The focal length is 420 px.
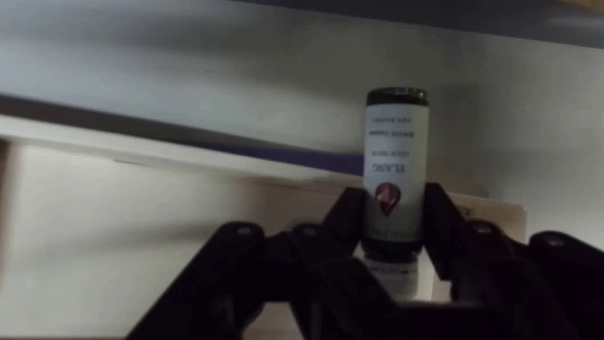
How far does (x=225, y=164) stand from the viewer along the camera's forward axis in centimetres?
16.4

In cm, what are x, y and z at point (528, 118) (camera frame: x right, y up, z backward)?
(14.2, 3.2, -26.1)

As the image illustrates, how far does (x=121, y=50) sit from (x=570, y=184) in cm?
27.4

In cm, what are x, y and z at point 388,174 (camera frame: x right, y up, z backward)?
(3.2, -0.2, -15.4)

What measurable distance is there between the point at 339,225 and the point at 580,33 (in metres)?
0.256

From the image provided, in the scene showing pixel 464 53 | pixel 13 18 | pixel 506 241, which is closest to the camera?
pixel 506 241

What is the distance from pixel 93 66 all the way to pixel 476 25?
20.9cm

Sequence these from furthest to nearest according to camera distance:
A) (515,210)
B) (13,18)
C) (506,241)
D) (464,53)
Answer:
1. (464,53)
2. (515,210)
3. (13,18)
4. (506,241)

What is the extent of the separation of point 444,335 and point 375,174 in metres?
0.078

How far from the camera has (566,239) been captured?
0.390 feet

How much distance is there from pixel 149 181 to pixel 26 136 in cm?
5.1

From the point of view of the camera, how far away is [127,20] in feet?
0.597

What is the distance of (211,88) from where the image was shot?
19.4 cm

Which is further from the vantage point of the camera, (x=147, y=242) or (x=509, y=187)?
(x=509, y=187)

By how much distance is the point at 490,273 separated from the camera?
0.097 m

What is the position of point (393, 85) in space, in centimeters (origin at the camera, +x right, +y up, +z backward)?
(5.0, 4.6, -22.8)

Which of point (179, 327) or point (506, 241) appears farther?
point (506, 241)

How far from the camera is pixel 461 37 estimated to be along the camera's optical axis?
245 mm

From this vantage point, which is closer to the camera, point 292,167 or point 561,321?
point 561,321

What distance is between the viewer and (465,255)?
0.400 ft

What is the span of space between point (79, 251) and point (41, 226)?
0.017 m

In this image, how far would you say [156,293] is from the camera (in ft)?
0.596

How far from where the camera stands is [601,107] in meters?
0.284
